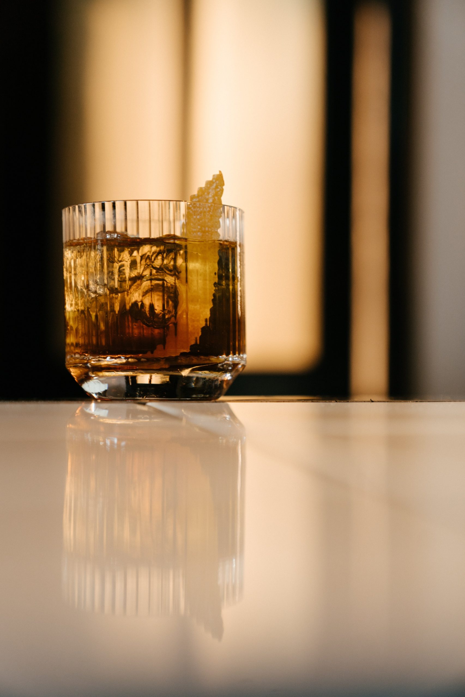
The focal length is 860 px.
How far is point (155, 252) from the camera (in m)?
0.386
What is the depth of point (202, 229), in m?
0.395
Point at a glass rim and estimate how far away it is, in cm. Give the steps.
Position in the image: (149, 201)
Edges: (61, 208), (241, 208)
Span in pixels = 241 - 61 = 180 px
True span ~ 8.4 cm
Depth = focal length * true span / span in pixels = 860 * 8.4 / 180 = 40.1 cm
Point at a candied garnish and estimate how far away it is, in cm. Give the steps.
Position in the image: (206, 210)
Edges: (198, 238), (219, 172)
Span in pixels = sqrt((219 - 198)**2 + (238 - 172)**2) = 69 px
True span ~ 3.2 cm
Depth = focal length * true span / span in pixels = 860 * 3.2 / 69 = 39.9 cm
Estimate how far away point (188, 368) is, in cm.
38.1
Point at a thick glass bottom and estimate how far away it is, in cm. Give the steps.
Position in the image: (154, 378)
Edges: (75, 378), (234, 378)
Span in pixels = 234 - 75 = 159 px
True span ~ 7.0 cm
Depth = focal length * true span / span in pixels = 860 * 7.0 / 159 = 37.9 cm
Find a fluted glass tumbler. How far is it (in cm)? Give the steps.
Position in the image: (152, 300)
Edges: (120, 201), (186, 399)
Span in pixels = sqrt((186 - 120)**2 + (399 - 201)**2) = 209 px
True span ~ 9.4 cm
Depth = focal length * true span / span in pixels = 860 * 9.4 / 209 = 38.7 cm
